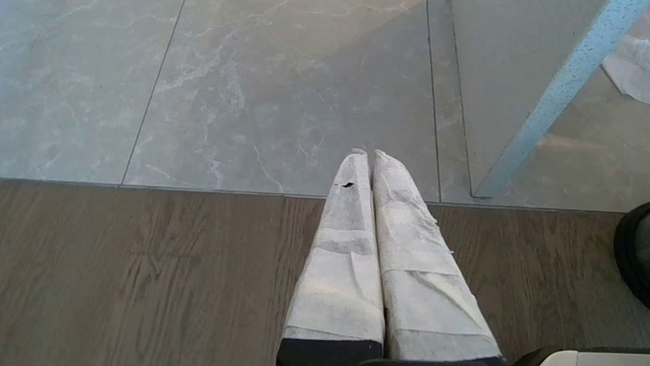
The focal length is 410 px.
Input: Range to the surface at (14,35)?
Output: 1023mm
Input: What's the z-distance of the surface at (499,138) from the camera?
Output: 670mm
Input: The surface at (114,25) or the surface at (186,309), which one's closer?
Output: the surface at (186,309)
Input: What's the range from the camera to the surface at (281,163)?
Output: 838mm
